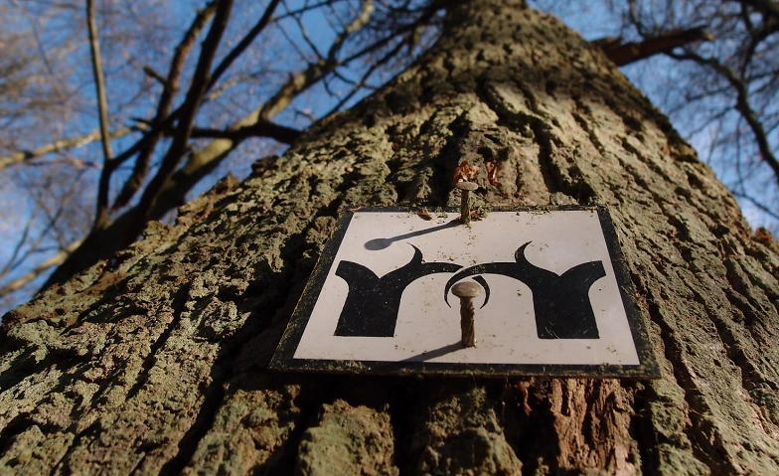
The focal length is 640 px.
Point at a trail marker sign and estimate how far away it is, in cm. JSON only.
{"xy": [515, 307], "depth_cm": 19.6}
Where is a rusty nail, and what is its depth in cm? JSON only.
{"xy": [467, 309], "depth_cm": 18.5}
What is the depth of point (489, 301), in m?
0.199
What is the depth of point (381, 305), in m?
0.203
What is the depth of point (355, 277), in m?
0.217
